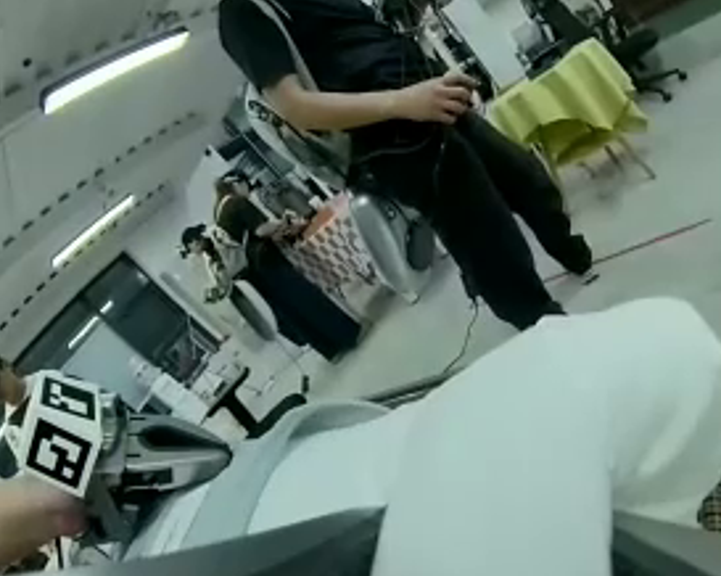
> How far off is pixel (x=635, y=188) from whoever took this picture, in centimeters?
162.1 centimeters
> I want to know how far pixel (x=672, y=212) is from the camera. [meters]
1.279 meters
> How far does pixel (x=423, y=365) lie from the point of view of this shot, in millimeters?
1971 millimeters
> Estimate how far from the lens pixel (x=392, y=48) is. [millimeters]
919 millimeters
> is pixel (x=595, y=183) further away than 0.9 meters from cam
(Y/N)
Y
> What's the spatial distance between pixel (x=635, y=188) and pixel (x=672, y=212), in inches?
15.6 inches
